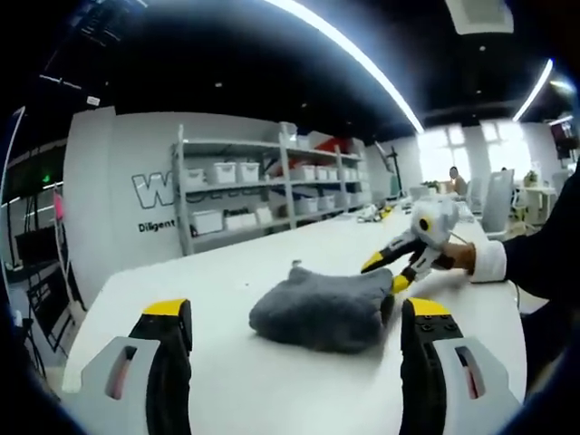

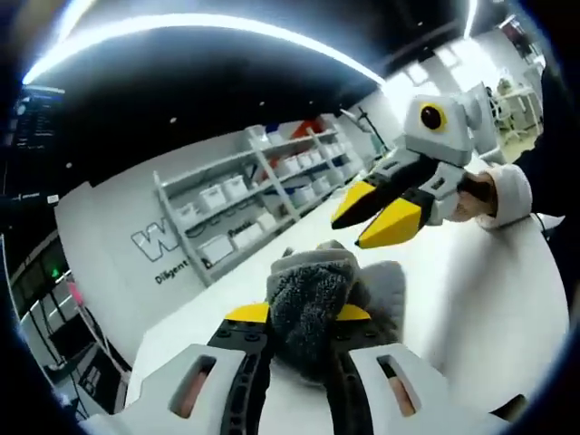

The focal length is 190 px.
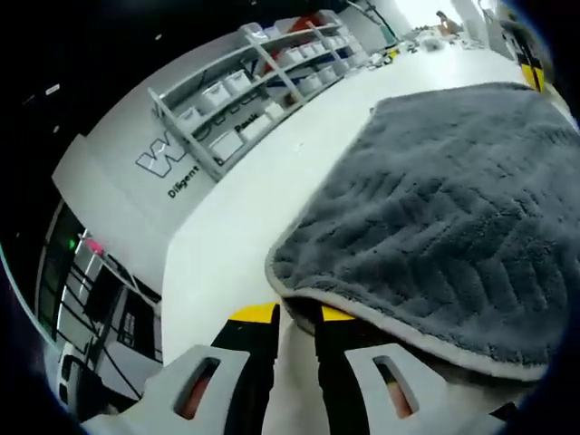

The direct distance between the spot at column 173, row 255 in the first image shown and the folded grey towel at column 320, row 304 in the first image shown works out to 9 ft.
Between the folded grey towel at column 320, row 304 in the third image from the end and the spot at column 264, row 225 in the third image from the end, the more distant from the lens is the spot at column 264, row 225 in the third image from the end.
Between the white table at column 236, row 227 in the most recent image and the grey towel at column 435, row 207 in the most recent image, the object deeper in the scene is the white table.
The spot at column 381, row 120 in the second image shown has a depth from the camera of 15 ft.
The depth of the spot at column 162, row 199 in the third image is 7 ft.
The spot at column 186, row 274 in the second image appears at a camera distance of 7 ft.
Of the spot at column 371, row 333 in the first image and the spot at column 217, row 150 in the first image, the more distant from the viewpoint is the spot at column 217, row 150 in the first image.
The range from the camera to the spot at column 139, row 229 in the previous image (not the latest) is 6 ft.
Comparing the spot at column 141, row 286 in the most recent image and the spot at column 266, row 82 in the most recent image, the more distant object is the spot at column 266, row 82 in the most recent image.
